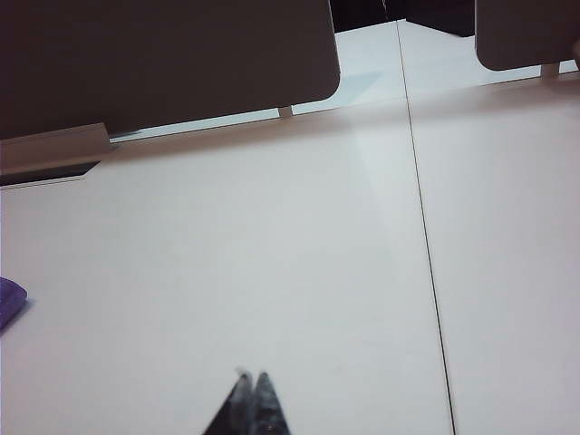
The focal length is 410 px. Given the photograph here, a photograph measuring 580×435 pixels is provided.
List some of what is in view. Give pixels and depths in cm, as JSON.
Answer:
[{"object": "cloth", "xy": [6, 301], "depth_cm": 36.8}]

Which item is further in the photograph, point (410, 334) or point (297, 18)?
point (297, 18)

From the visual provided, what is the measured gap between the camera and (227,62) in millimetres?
659

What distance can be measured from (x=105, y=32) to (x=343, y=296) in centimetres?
60.2

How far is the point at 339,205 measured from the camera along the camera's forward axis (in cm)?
42.3

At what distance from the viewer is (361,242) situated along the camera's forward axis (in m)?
0.36

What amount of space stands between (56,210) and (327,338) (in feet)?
1.53

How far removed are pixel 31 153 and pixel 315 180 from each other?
0.60 meters

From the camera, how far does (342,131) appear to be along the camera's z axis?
1.942 feet

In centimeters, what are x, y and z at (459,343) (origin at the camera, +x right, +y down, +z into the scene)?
(10.1, 7.9, 25.5)

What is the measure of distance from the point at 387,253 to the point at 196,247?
190 mm

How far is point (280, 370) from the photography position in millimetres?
267

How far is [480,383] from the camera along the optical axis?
231mm

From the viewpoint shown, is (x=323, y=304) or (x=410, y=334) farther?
(x=323, y=304)

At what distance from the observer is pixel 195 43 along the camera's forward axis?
0.65 m

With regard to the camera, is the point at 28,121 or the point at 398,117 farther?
the point at 28,121

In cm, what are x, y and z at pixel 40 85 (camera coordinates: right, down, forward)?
(-44.9, -23.0, 72.8)

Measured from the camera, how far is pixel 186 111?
718 mm
